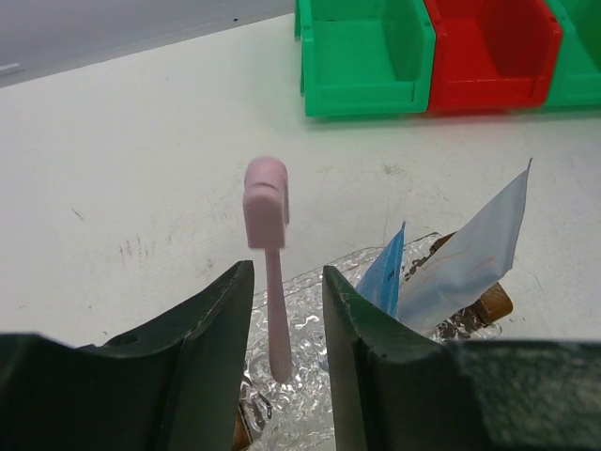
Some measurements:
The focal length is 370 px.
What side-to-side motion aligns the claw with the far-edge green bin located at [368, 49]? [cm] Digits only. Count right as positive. +8.2
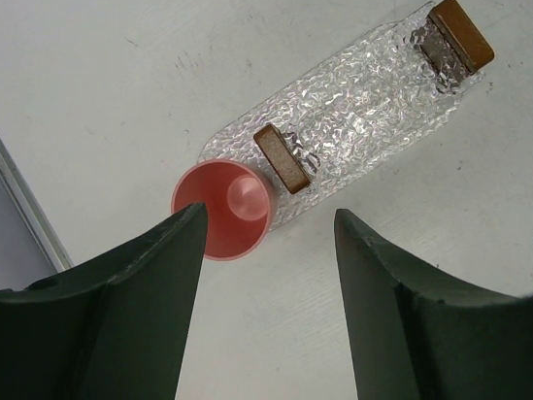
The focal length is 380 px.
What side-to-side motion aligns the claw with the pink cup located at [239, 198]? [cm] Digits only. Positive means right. -4.0
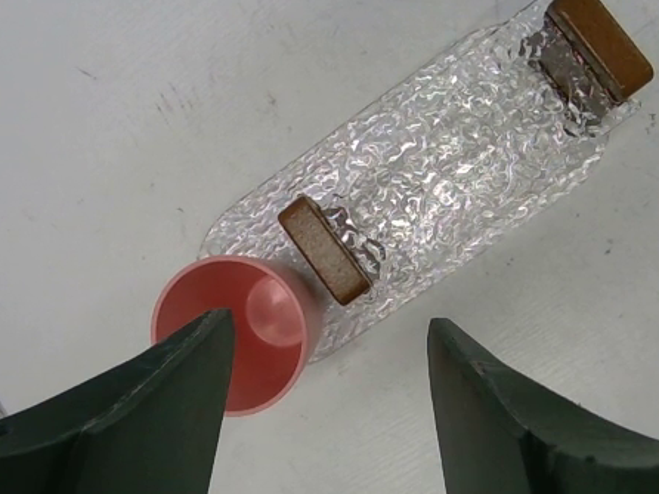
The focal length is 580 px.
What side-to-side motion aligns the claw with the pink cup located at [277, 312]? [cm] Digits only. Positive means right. -4.3
